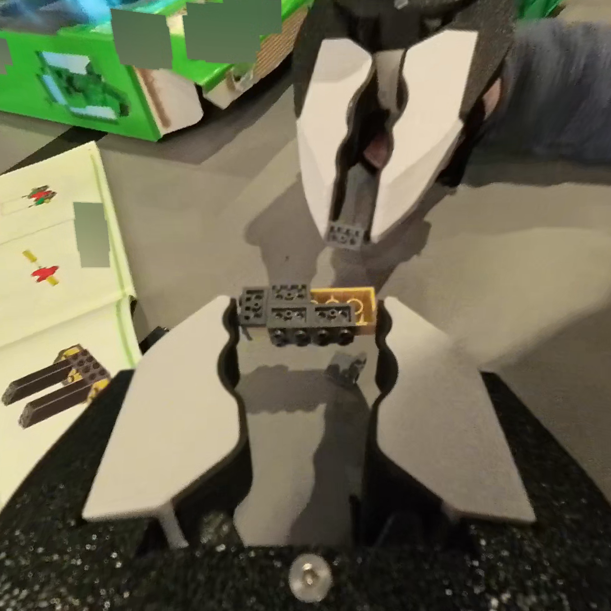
Looking through the camera, the spot at pixel (x=470, y=167) is about 26.9cm away.
Between the spot at pixel (x=429, y=168) and the spot at pixel (x=159, y=223), the distance is 19.3cm.
The scene depth at the spot at pixel (x=159, y=223) is 26.4cm.
Of the spot at pixel (x=429, y=168) and the spot at pixel (x=555, y=111), the one in front from the camera's view is the spot at pixel (x=429, y=168).
Measured in 3D, the distance from the spot at pixel (x=555, y=111) to the spot at pixel (x=559, y=203) is 5.6cm.
The spot at pixel (x=559, y=203) sits 23.7cm from the camera.
The camera is separated from the spot at pixel (x=89, y=114) by 34.0cm.
Measured point to point, the spot at pixel (x=470, y=167) and the spot at pixel (x=594, y=453) are 20.2cm apart.
